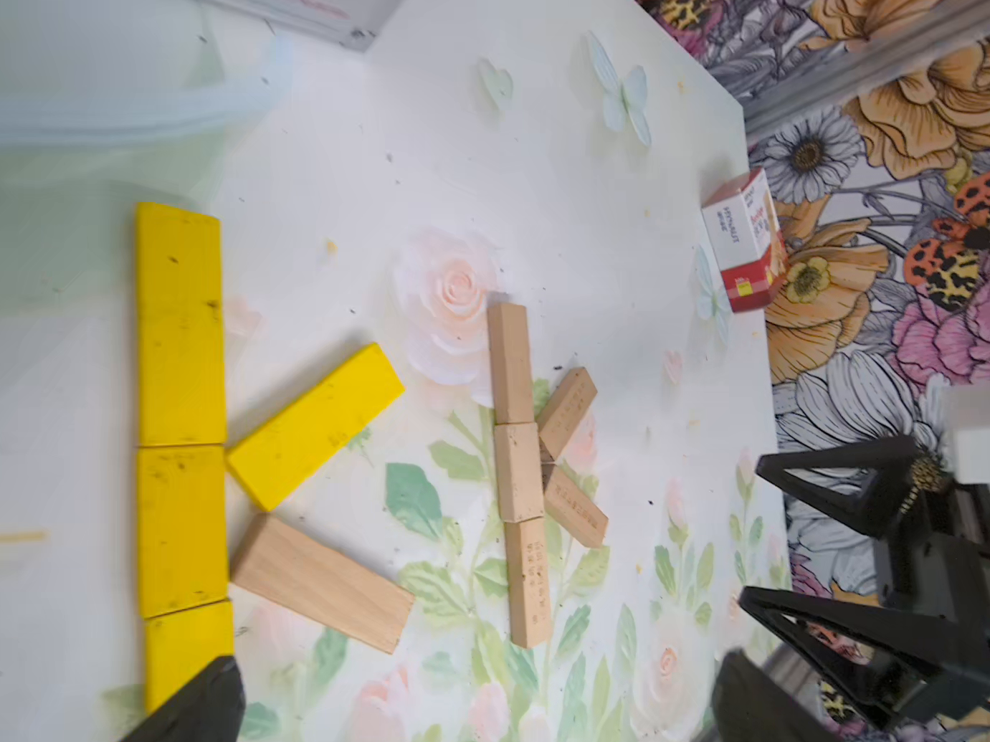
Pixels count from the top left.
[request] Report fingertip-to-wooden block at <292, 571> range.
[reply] 14.6 centimetres
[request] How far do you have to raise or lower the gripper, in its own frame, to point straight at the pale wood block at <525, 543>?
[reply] 12.5 centimetres down
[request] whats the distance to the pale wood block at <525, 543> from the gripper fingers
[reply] 22.2 centimetres
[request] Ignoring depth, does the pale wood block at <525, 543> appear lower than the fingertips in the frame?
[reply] no
